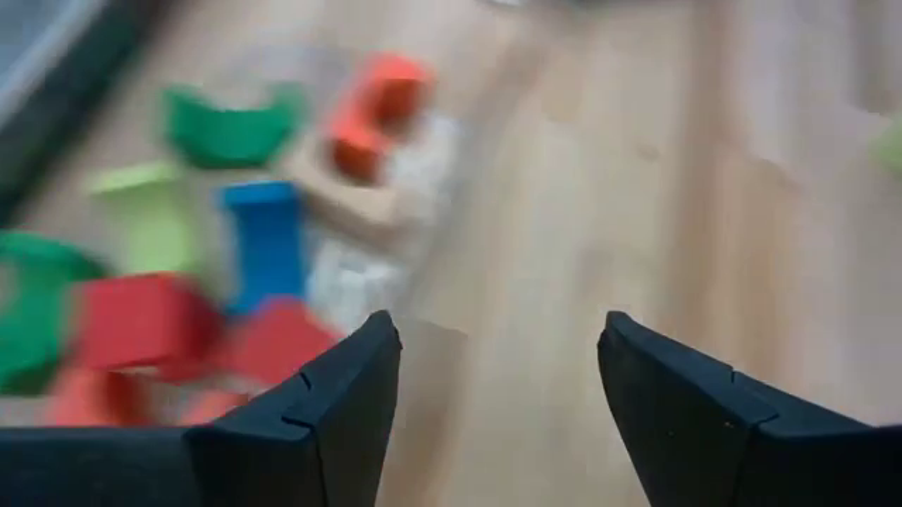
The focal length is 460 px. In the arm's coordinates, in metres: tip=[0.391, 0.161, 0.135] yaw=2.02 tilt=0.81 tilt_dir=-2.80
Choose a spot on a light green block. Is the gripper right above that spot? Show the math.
Light green block: at (143, 196)
Going straight down, the gripper lands at: (450, 407)
Offset right in the image ≈ -0.137 m
Offset up in the image ≈ 0.078 m
Image right, in the arm's axes = (cos(yaw), sin(yaw)) = (cos(2.02), sin(2.02)) = (-0.434, 0.901)
Image up, in the arm's axes = (-sin(yaw), cos(yaw)) = (-0.901, -0.434)
Move = offset right × image right + offset up × image up = -0.137 × (-0.434, 0.901) + 0.078 × (-0.901, -0.434) = (-0.011, -0.157) m
Target = tip + move = (0.391, 0.161) + (-0.011, -0.157) = (0.380, 0.004) m
Distance to move = √((-0.011)² + (-0.157)²) = 0.157 m
Lined up (within 0.02 m)? 0.157 ≥ 0.02, so no
